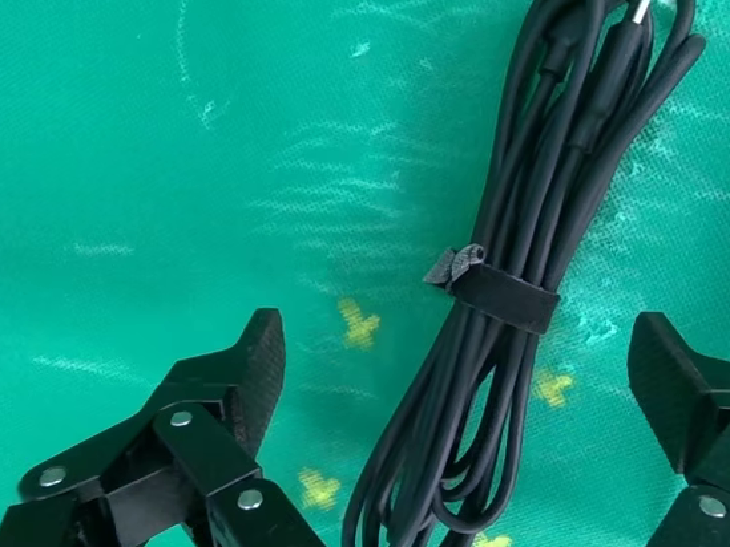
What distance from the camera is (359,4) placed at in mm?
196

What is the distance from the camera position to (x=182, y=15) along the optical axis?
0.201m

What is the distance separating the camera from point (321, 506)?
23.1 cm

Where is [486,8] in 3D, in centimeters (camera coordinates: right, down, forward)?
(4.1, -8.8, 19.2)

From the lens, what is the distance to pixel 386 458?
19.6cm

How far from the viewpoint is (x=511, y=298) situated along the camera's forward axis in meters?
0.173

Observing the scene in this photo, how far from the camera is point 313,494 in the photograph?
23.1cm

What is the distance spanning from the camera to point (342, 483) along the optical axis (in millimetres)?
228

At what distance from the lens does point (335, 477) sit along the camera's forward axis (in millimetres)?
228

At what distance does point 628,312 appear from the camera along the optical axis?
0.647ft
